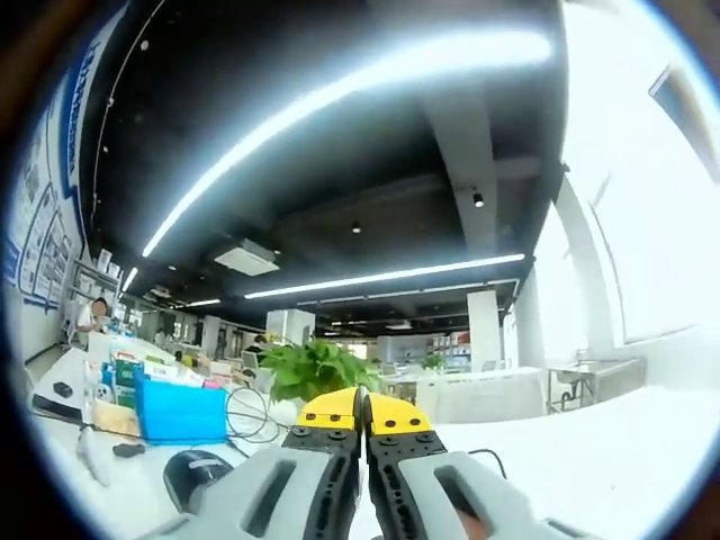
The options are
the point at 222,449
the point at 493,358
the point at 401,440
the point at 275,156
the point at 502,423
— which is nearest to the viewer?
the point at 401,440

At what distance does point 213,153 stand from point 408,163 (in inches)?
83.35

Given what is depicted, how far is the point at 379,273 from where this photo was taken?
4151 millimetres

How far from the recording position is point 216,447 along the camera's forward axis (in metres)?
0.350

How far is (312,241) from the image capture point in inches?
137.04

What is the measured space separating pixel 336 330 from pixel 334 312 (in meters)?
0.413

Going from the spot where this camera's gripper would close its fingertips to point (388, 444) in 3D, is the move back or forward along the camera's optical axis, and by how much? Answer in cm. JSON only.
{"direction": "back", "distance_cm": 6.6}

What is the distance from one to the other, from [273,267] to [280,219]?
1.111m

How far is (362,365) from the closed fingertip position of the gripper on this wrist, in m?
0.568

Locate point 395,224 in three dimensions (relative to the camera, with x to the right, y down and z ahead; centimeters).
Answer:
(28.3, -71.8, 313.1)

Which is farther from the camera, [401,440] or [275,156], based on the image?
[275,156]

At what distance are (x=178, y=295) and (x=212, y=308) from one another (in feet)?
4.269

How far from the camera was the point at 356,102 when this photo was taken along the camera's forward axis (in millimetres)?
1591

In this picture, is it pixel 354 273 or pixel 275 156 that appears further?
pixel 354 273

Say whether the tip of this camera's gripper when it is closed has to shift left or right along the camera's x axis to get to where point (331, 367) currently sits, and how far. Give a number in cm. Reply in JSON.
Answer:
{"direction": "left", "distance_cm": 12.4}

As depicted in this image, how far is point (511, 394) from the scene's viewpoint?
72.8cm

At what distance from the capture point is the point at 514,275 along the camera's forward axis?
434.4 cm

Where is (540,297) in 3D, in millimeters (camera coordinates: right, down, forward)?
(2805, 327, 3319)

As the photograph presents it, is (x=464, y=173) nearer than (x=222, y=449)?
No

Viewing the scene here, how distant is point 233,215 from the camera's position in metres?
2.842

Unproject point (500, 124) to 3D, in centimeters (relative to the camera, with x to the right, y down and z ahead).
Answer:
(118.7, -145.4, 167.6)

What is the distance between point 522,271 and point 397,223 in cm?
298.6

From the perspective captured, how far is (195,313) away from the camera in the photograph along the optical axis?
16.593ft

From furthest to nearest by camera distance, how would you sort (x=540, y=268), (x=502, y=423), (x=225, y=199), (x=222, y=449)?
(x=540, y=268) → (x=225, y=199) → (x=502, y=423) → (x=222, y=449)

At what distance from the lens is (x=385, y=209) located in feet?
9.400

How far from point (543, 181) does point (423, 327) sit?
391.6 cm

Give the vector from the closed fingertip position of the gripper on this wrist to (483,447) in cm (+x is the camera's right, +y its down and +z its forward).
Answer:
(27.1, 38.3, 32.9)
